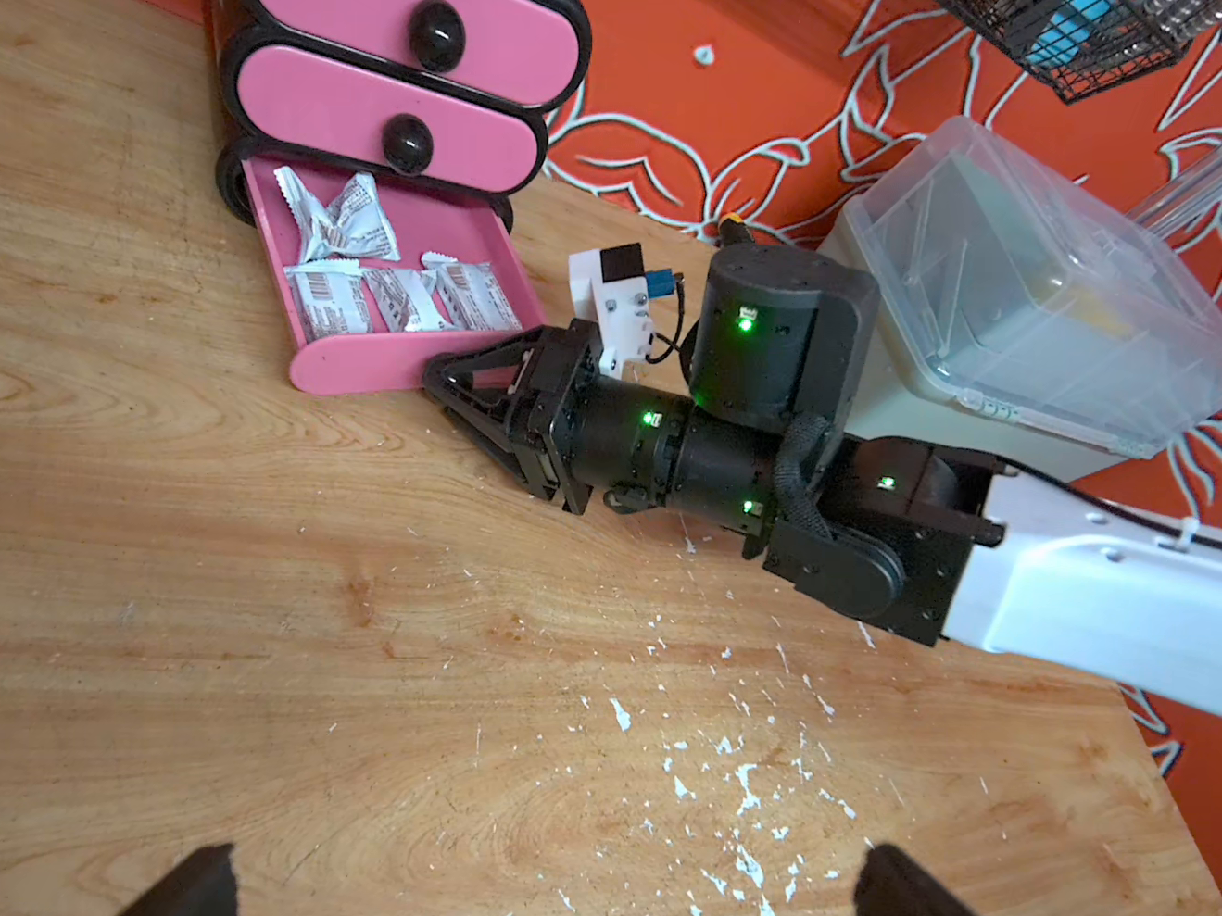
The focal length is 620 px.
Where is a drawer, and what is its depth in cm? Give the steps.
Position in the image: (309, 101)
Edge pixels: (226, 74), (538, 169)
Span in pixels = sqrt((538 - 226)^2 + (169 - 74)^2) = 326 px
Actual span: about 18.8 cm
Distance from the camera = focal length * actual span / span in pixels = 620 * 18.8 / 326 = 35.8 cm
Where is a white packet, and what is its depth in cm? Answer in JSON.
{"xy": [346, 228], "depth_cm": 39.9}
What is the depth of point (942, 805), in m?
0.456
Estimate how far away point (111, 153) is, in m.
0.383
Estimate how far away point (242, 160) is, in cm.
37.4
